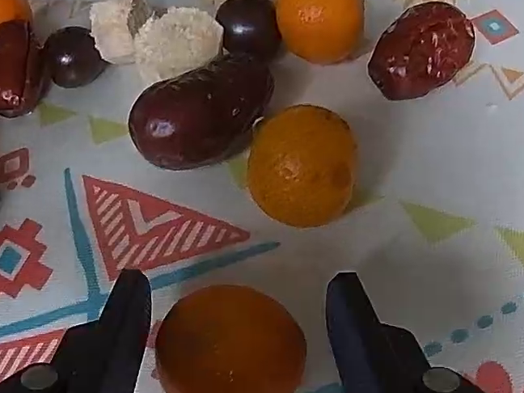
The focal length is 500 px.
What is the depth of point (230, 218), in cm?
15.1
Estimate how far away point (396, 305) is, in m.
0.124
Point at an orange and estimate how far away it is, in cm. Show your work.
Position in the image: (303, 153)
Opposite edges: (298, 226), (305, 105)
Apparent span = √((305 − 298)² + (226 − 105)²) = 121 px
True span ≈ 3.2 cm
Depth = focal length × true span ÷ apparent span = 500 × 3.2 ÷ 121 = 13.2 cm
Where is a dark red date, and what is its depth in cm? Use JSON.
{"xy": [428, 43], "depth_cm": 15.3}
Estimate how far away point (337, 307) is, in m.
0.104
